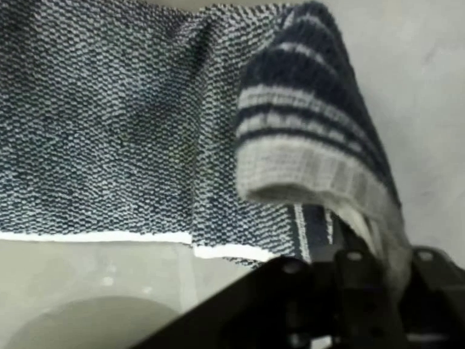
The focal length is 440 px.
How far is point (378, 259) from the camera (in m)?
0.130
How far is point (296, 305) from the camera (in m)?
0.117
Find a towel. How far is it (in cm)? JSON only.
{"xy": [114, 118], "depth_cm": 25.1}
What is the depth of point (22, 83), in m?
0.235
